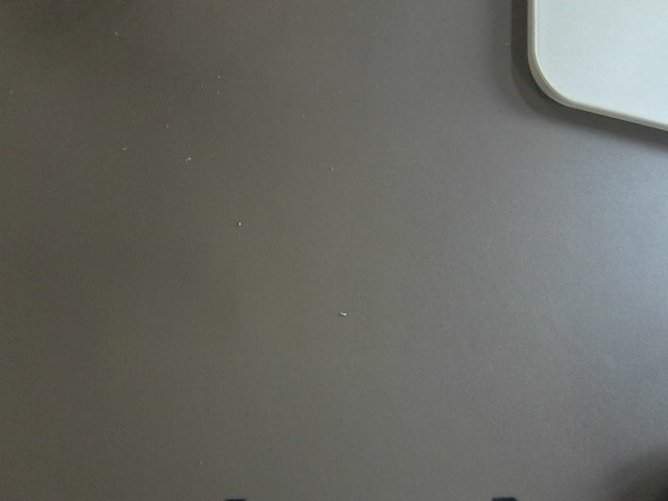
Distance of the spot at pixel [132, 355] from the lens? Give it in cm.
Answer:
roughly 25.8 cm
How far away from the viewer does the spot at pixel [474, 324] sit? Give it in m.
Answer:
roughly 0.317 m
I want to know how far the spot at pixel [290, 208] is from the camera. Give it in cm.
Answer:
roughly 29.8 cm
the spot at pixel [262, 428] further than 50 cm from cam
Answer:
no
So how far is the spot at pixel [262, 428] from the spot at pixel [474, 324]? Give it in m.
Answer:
roughly 0.149 m
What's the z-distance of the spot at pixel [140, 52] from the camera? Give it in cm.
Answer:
roughly 27.9 cm
